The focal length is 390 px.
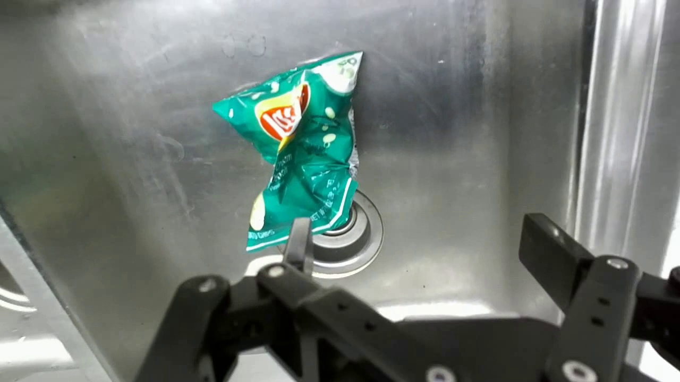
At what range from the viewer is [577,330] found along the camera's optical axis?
80 mm

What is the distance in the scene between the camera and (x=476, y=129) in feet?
1.09

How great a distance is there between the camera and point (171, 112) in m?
0.34

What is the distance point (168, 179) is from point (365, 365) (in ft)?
1.13

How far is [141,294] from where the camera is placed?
1.210 feet

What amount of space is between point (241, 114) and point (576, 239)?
0.25 meters

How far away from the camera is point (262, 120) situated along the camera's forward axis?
0.965 ft

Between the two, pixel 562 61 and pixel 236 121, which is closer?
pixel 562 61

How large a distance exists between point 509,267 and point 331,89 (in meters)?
0.25

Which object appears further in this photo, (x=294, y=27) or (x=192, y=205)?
(x=192, y=205)

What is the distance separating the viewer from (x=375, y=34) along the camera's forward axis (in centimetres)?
30.3

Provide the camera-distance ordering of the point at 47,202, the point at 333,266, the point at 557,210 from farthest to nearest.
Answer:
the point at 333,266 > the point at 47,202 > the point at 557,210

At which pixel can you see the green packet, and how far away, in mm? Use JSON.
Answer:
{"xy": [313, 143], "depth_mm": 300}

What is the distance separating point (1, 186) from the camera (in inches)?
10.02

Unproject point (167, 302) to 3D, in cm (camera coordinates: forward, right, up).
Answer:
(40.5, -18.4, -12.1)

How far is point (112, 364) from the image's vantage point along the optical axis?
0.33 metres

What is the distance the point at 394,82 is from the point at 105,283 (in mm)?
297

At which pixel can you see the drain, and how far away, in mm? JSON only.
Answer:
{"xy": [356, 254], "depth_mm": 418}

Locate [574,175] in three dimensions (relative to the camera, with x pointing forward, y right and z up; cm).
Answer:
(21.9, 13.1, 0.6)
